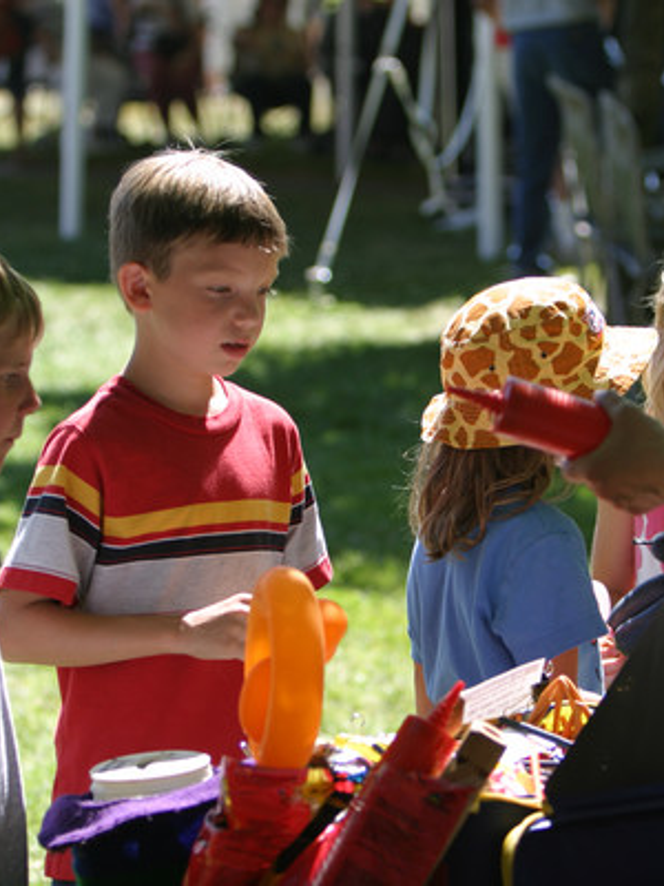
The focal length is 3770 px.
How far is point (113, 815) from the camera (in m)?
3.019
